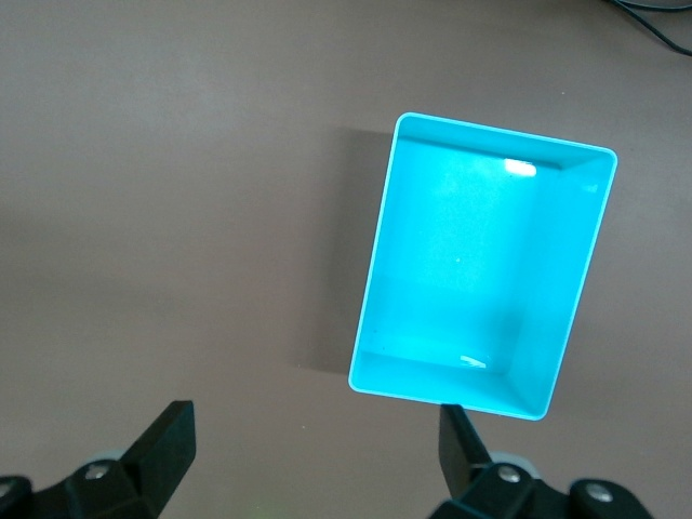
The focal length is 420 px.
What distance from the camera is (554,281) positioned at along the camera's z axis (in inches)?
20.15

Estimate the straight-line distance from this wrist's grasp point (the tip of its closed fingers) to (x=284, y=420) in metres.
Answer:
0.488

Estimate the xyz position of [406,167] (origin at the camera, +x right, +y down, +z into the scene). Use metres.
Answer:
(0.075, -0.123, 0.547)

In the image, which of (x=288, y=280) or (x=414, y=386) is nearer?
(x=414, y=386)

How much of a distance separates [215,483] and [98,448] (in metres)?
0.183

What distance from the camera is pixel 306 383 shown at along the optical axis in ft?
1.974

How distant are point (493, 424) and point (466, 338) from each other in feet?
0.458

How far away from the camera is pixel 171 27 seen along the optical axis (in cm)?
52.0

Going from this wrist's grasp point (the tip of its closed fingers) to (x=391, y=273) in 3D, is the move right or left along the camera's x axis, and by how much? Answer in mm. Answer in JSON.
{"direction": "right", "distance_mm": 70}

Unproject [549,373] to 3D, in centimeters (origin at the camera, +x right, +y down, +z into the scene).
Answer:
(23.7, 13.2, 48.9)

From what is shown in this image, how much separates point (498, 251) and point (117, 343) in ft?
1.806

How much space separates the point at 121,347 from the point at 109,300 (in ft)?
0.233

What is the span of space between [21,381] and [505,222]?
2.385 ft

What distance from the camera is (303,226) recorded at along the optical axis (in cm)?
56.2

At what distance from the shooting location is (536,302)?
542mm

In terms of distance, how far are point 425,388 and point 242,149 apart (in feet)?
1.260

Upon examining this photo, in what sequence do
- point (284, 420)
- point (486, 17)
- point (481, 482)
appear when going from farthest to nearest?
point (284, 420)
point (486, 17)
point (481, 482)

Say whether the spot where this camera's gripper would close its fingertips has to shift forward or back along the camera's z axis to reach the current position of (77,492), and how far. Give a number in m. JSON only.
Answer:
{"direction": "back", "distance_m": 0.066}

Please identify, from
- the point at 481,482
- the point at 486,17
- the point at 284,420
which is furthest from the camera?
the point at 284,420

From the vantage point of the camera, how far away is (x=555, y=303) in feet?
1.649

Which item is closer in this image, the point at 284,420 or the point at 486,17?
the point at 486,17

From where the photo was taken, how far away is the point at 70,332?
593 mm

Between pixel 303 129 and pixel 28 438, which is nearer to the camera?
pixel 303 129

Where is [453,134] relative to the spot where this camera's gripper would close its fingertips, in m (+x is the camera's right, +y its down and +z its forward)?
(0.132, -0.206, 0.319)

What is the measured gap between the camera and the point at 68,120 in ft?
1.777

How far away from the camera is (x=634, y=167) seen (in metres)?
0.542

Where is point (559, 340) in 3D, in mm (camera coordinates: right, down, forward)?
(244, 91, 482)
